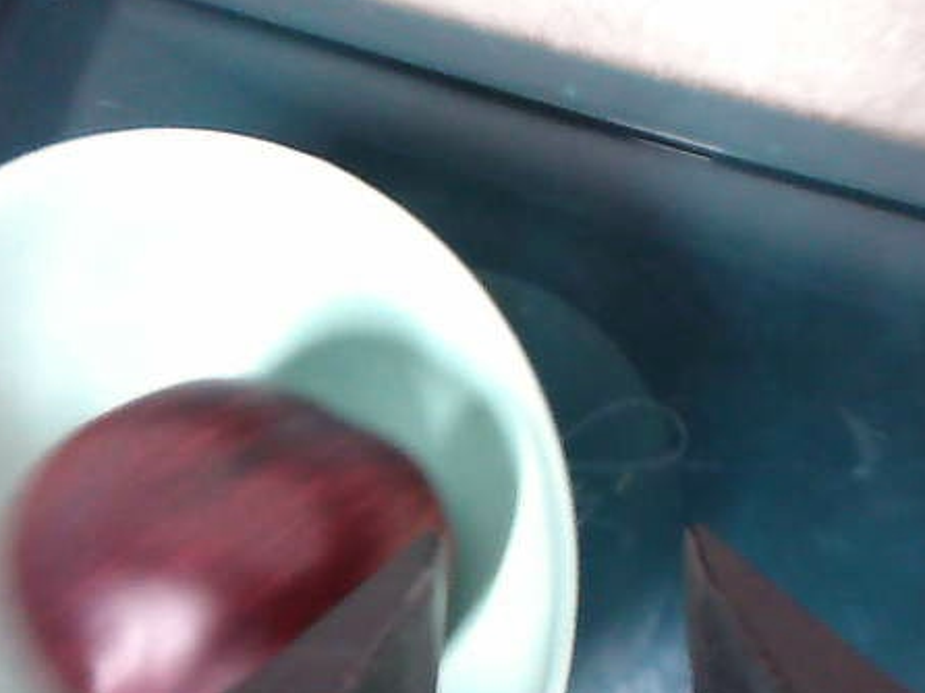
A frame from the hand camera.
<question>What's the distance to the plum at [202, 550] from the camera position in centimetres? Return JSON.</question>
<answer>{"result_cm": 12.3}</answer>
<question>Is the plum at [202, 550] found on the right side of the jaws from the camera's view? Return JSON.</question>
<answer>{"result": false}</answer>
